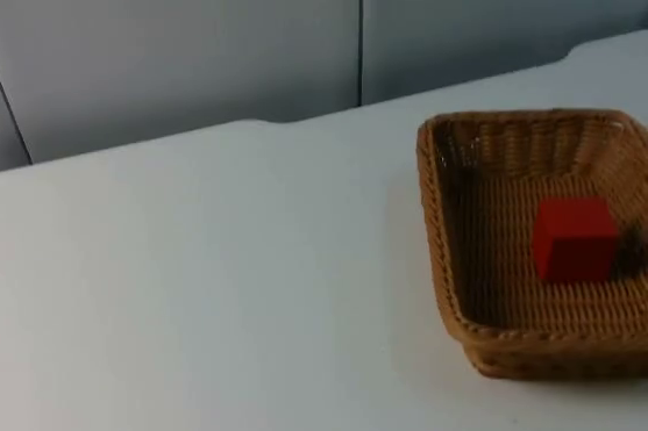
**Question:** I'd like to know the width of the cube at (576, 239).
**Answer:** Around 6.6cm across.

